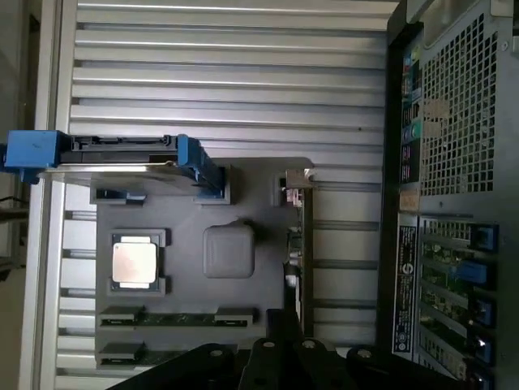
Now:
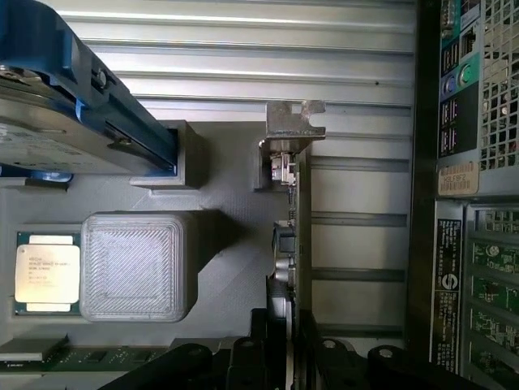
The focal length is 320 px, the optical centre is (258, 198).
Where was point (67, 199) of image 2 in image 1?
[143, 211]
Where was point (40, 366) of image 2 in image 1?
[132, 323]
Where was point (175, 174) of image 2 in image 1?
[222, 196]
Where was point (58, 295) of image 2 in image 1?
[141, 277]
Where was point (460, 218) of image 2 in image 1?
[415, 225]
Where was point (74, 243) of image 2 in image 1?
[151, 242]
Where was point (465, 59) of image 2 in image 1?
[414, 120]
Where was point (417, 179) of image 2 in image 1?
[385, 198]
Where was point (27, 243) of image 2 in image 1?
[120, 241]
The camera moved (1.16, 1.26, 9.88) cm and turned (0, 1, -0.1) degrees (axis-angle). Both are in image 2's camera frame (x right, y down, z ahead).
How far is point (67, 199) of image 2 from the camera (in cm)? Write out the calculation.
Same point in image 1: (143, 211)
Lens distortion: small
Corrected for the turn = (143, 211) rotated by (0, -1, 0.1) degrees = (137, 211)
Shift in x = 137 − 67 = 70 px
Pixels from centre = 137 − 258 = -121 px
Depth = (focal length × move right − pixels from centre × move ahead) / shift = (320 × 1.16 − (-121) × 9.88) / 70 = (371.2 − (-1195.48)) / 70 = 1566.68 / 70 = 22.4 cm
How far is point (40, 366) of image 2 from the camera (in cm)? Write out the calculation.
Same point in image 1: (132, 323)
Lens distortion: small
Corrected for the turn = (132, 323) rotated by (0, -1, 0.1) degrees = (125, 324)
Shift in x = 125 − 40 = 85 px
Pixels from centre = 125 − 258 = -133 px
Depth = (focal length × move right − pixels from centre × move ahead) / shift = (320 × 1.16 − (-133) × 9.88) / 85 = (371.2 − (-1314.04)) / 85 = 1685.24 / 85 = 19.8 cm
